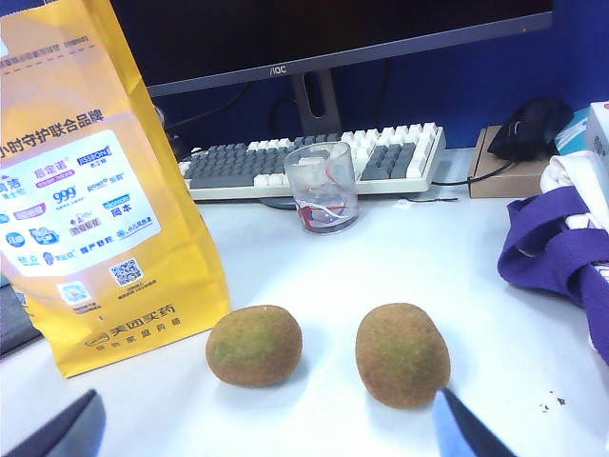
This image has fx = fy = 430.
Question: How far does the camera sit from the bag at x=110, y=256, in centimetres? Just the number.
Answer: 32.7

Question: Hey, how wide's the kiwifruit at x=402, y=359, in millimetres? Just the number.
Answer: 56

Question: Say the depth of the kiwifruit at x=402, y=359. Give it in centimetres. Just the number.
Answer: 26.0

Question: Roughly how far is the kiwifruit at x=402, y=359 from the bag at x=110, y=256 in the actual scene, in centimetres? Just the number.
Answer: 22.4

